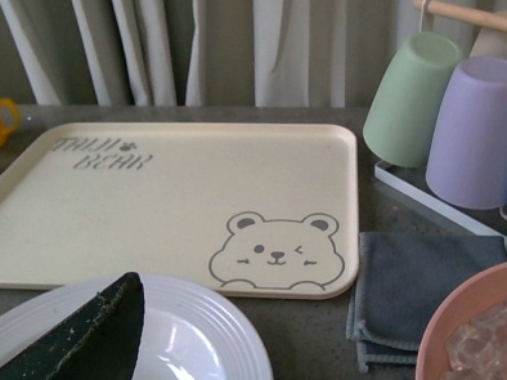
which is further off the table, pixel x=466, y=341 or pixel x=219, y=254 pixel x=466, y=341
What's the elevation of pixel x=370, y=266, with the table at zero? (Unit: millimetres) 17
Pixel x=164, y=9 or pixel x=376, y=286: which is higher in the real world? pixel x=164, y=9
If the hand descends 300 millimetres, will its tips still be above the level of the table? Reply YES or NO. NO
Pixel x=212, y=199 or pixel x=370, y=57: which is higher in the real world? pixel x=370, y=57
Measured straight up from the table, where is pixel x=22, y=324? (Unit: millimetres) 32
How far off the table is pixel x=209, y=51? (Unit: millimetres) 77
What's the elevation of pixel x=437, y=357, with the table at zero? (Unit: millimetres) 78
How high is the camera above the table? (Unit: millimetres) 306
